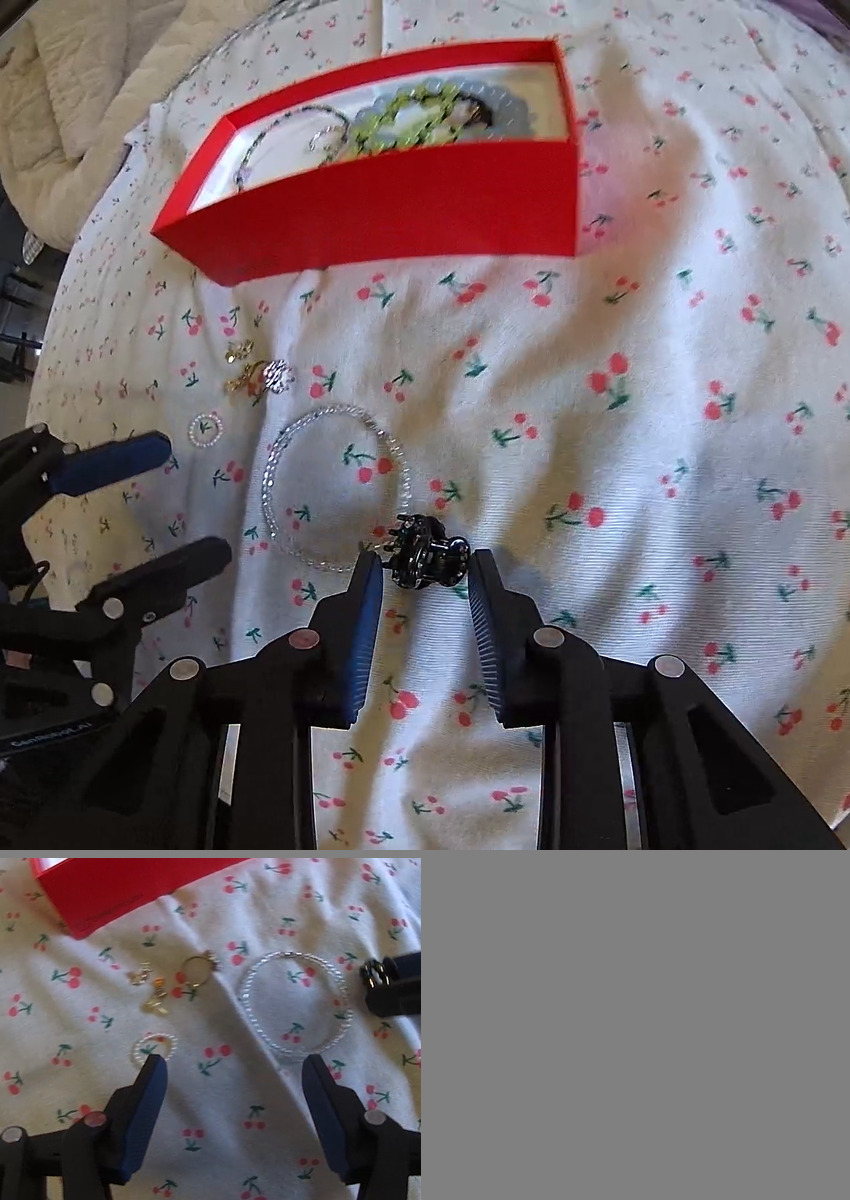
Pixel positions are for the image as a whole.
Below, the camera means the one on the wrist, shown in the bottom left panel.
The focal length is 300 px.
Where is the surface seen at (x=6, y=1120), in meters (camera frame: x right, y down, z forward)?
(-0.115, 0.056, 0.133)

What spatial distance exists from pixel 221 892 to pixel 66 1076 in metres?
0.14

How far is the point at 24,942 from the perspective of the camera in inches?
5.80

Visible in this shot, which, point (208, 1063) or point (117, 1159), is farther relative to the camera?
point (208, 1063)

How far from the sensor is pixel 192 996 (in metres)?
0.15

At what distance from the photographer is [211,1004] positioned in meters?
0.15

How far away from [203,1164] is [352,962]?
0.455ft

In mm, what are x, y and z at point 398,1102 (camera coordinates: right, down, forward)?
(105, 46, 140)

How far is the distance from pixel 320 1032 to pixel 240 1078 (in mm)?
51

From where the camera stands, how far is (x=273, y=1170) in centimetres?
13.6

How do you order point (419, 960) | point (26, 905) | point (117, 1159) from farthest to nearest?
point (26, 905)
point (419, 960)
point (117, 1159)

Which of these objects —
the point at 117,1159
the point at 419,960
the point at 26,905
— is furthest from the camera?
the point at 26,905

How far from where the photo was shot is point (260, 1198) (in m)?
0.13

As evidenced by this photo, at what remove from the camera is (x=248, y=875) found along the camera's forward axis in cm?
16.5

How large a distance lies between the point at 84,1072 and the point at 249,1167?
0.10 metres

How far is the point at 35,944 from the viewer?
0.15 metres

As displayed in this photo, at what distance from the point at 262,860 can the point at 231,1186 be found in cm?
19.4

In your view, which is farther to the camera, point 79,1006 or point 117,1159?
point 79,1006

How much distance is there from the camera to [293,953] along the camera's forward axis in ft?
0.53

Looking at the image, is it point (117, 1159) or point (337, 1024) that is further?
point (337, 1024)

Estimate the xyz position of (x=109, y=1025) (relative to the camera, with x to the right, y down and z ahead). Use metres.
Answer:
(-0.052, -0.001, 0.148)

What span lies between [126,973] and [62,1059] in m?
0.06

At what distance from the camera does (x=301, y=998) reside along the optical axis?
0.511ft
